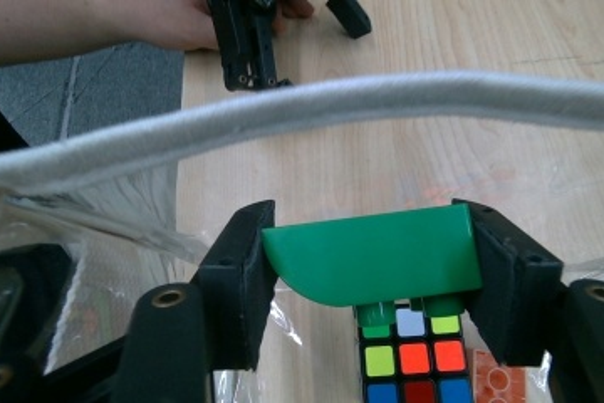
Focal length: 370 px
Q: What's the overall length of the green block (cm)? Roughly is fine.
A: Approximately 5 centimetres.
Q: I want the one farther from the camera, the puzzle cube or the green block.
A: The puzzle cube.
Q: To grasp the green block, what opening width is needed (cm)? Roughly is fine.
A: Approximately 2 centimetres.
